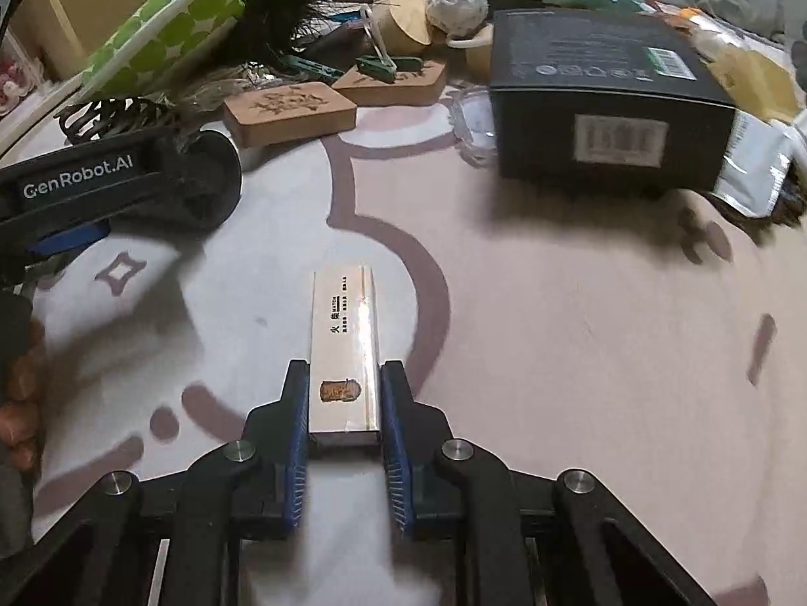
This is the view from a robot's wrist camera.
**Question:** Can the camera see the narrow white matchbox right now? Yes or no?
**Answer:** yes

